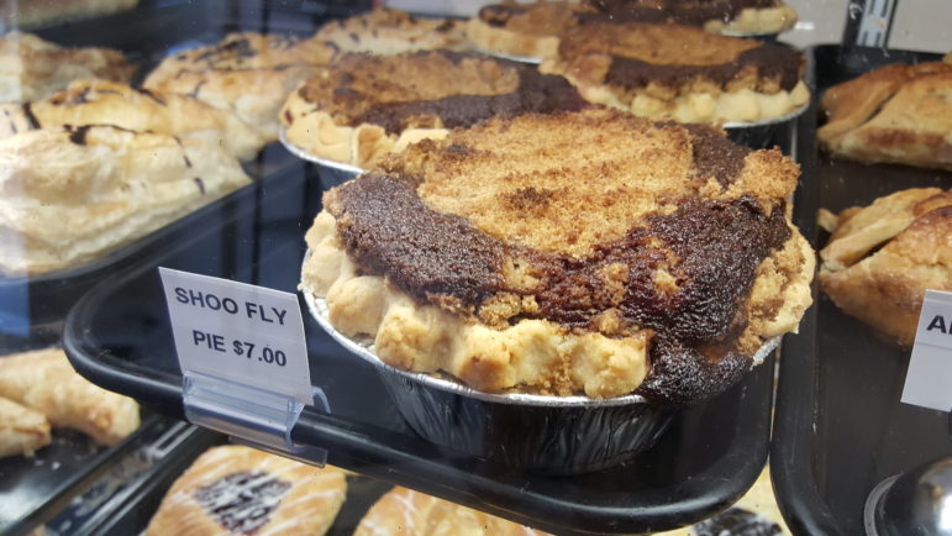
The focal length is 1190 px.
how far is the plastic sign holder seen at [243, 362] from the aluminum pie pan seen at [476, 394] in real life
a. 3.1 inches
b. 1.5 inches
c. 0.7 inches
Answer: a.
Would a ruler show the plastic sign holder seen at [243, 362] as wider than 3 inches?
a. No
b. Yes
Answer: a.
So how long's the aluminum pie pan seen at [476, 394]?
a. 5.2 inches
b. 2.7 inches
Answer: a.
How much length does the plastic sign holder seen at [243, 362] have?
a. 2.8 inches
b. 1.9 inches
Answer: a.
